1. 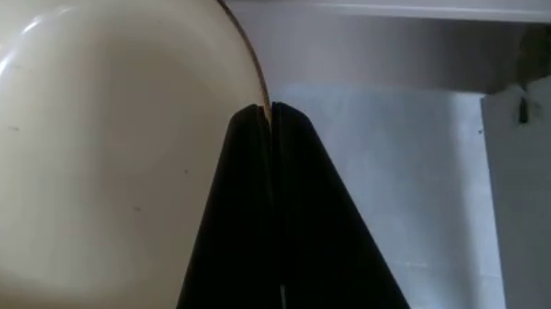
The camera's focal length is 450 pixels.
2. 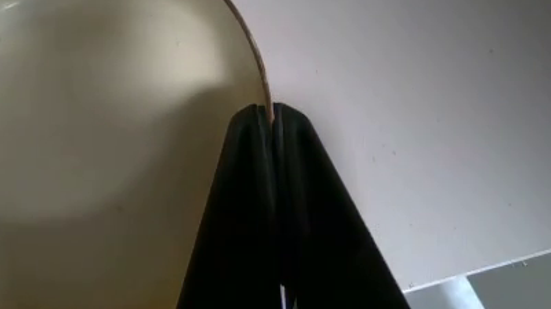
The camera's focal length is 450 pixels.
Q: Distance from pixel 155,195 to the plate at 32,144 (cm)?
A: approx 4.9 centimeters
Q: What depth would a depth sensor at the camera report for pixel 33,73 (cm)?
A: 15.3 centimeters, roughly.
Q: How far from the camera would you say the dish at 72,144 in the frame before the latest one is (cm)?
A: The camera is 16.3 centimeters from the dish at 72,144 in the frame before the latest one.
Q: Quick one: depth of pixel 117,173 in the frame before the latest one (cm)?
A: Roughly 16.2 centimeters.
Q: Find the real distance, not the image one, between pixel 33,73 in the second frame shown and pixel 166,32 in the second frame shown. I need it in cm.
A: My estimate is 5.2 centimeters.
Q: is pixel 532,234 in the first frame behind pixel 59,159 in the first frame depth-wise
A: yep
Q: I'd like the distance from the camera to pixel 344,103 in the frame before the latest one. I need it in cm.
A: Roughly 69.8 centimeters.
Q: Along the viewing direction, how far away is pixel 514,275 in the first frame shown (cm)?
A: Roughly 51.6 centimeters from the viewpoint.
